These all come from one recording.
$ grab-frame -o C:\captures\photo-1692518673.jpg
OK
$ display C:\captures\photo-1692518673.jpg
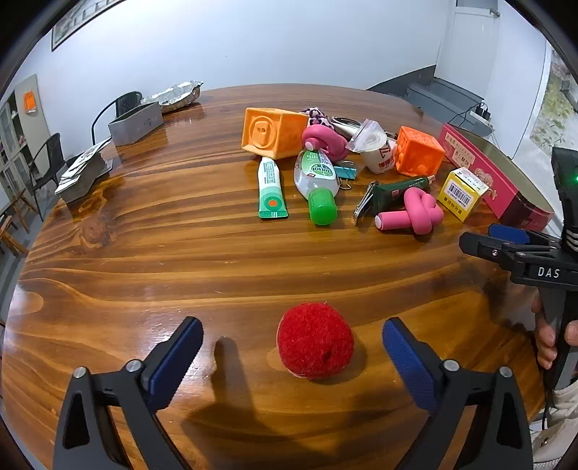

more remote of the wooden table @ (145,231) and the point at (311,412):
The wooden table @ (145,231).
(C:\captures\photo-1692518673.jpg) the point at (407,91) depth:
56.8 inches.
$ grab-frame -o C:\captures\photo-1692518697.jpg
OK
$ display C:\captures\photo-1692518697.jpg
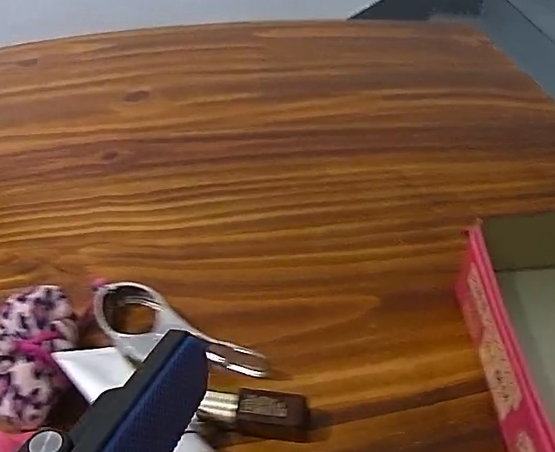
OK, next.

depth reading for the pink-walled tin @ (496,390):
9.8 inches.
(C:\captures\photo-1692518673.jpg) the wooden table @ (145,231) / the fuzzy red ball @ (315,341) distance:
7.0 inches.
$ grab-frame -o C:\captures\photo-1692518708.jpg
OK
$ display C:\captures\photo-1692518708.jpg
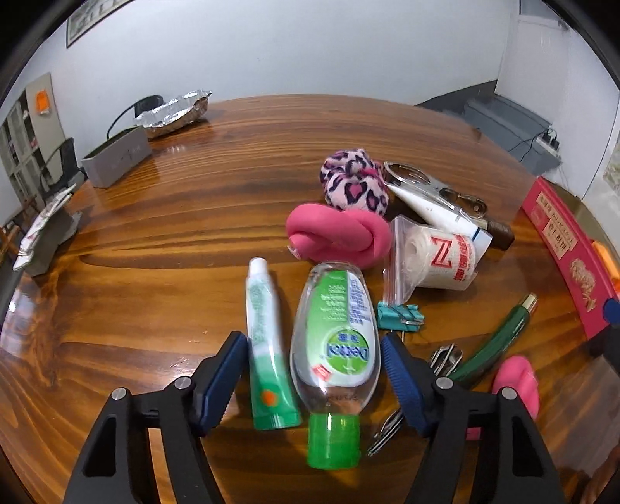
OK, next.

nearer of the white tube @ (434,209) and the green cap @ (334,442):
The green cap.
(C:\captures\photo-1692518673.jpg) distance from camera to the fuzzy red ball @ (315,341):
3.7 inches.
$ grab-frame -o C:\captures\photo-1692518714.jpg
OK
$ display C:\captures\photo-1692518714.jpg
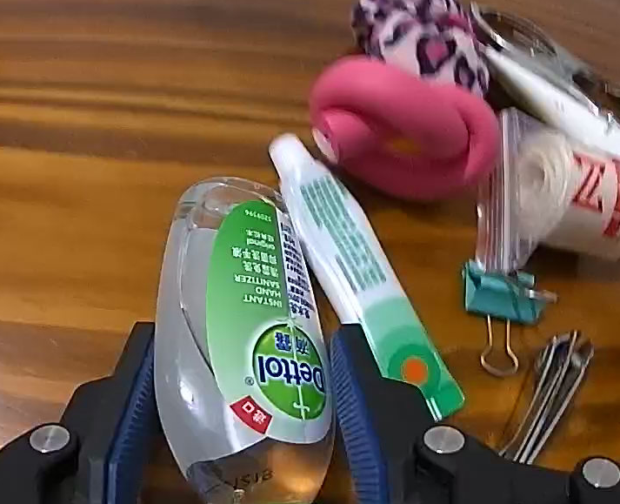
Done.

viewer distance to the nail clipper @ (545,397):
5.3 inches.
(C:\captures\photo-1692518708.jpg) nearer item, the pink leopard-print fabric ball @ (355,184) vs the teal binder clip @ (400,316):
The teal binder clip.
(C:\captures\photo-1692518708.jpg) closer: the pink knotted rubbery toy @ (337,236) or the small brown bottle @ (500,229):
The pink knotted rubbery toy.
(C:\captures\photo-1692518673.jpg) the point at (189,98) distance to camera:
16.9 inches.
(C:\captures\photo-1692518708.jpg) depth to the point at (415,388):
2.8 inches.
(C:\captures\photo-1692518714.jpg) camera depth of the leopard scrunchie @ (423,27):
7.2 inches.
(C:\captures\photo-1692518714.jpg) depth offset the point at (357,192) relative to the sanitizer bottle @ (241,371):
3.3 inches.
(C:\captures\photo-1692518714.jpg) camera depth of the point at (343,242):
5.9 inches.
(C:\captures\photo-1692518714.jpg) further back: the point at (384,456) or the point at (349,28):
The point at (349,28).
